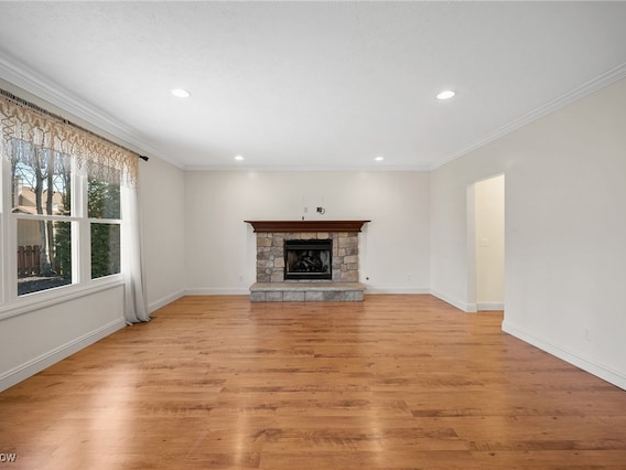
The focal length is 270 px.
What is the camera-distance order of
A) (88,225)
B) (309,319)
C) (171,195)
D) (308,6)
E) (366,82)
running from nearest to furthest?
(308,6) < (366,82) < (88,225) < (309,319) < (171,195)

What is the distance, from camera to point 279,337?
10.6ft

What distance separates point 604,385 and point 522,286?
1.16 metres

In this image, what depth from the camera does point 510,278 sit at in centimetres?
342

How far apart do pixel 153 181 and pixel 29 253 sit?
2136mm

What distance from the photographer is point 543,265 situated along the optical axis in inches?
116

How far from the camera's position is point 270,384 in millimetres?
2225

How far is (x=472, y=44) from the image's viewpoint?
185 centimetres

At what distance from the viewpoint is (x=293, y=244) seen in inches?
216

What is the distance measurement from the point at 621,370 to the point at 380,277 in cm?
343

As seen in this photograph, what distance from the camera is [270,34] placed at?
5.63 feet

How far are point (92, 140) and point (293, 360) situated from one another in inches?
123

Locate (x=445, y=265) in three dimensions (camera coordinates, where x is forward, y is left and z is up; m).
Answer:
(4.88, -2.34, -0.54)

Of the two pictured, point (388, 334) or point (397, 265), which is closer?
point (388, 334)

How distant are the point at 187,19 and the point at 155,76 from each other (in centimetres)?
78

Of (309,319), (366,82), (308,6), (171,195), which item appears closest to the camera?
(308,6)

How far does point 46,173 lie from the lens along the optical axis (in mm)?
2513

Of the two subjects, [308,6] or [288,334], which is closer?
[308,6]

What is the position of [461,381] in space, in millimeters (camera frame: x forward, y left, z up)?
(2303, -1232, -1219)

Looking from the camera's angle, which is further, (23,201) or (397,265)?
(397,265)

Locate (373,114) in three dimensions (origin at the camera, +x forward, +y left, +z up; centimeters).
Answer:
(294, -64, 129)

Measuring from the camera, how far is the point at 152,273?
4242mm

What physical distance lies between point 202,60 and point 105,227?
252 cm
